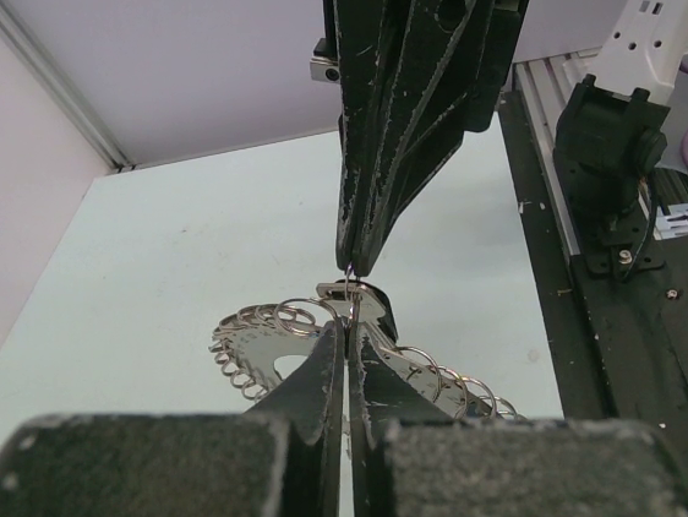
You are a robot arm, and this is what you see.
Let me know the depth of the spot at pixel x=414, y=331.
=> 496 mm
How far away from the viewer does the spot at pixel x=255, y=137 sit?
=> 847 mm
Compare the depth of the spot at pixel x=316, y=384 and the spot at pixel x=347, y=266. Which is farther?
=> the spot at pixel x=347, y=266
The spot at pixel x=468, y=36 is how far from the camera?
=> 160 mm
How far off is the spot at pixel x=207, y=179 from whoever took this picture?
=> 765 mm
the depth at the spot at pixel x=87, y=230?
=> 767 mm
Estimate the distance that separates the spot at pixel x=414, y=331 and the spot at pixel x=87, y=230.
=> 566 mm
